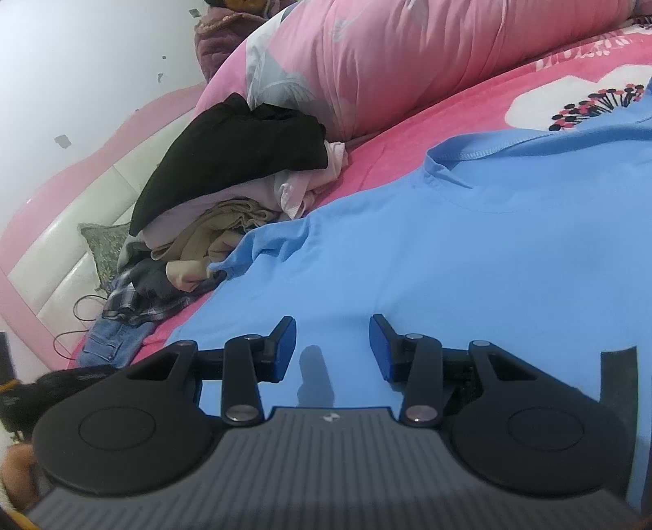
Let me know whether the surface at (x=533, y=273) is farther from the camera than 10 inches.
no
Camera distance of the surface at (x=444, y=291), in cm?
13.9
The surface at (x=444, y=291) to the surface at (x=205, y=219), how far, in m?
0.304
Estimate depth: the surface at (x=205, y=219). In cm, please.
34.9
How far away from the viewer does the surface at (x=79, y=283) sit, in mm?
805
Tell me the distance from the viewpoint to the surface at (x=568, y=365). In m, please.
0.085
